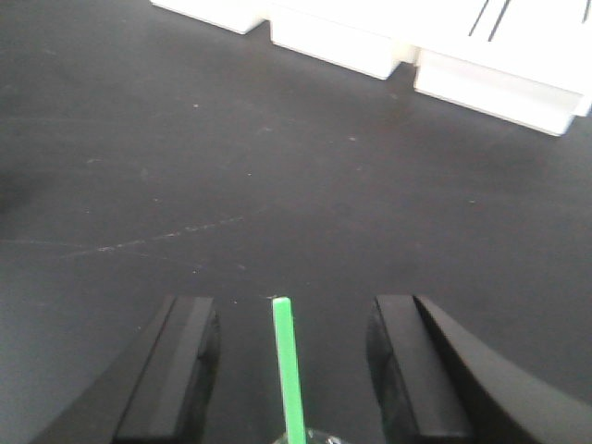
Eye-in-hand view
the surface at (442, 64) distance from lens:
38 centimeters
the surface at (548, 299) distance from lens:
28 centimeters
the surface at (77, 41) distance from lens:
46 centimeters
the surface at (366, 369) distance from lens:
24 centimeters
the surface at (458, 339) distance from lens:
8 centimeters
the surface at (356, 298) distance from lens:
27 centimeters
